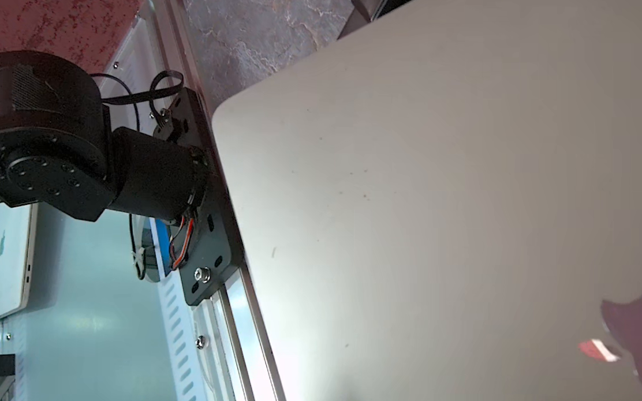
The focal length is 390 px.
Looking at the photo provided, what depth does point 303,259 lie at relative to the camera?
0.13m

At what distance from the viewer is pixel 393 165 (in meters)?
0.13

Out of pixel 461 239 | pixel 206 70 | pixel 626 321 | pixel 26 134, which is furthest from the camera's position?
pixel 206 70

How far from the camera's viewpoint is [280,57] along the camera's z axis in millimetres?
348

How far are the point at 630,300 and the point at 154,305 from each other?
1.324 ft

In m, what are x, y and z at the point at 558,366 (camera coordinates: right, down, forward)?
(0.062, 0.040, 0.088)

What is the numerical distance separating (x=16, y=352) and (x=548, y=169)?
79.4 cm

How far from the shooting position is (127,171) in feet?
1.07

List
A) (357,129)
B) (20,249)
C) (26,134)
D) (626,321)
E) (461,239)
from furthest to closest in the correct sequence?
1. (20,249)
2. (26,134)
3. (357,129)
4. (461,239)
5. (626,321)

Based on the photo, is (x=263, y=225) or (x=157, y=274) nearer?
(x=263, y=225)

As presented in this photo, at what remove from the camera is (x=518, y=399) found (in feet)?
0.29

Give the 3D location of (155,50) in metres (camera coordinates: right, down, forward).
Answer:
(-0.188, -0.163, 0.529)

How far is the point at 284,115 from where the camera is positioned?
0.16 metres

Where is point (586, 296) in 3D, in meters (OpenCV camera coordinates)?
(0.071, 0.024, 0.091)

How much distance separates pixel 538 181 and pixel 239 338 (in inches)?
10.13

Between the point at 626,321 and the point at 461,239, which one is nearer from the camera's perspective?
the point at 626,321

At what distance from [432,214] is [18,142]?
258 mm

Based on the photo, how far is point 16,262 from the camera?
0.67 meters

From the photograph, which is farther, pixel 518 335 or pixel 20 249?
pixel 20 249

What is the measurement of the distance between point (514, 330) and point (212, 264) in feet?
0.90

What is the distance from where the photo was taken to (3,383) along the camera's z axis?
2.185 feet

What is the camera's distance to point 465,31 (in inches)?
5.66

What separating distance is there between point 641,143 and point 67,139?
0.30 metres
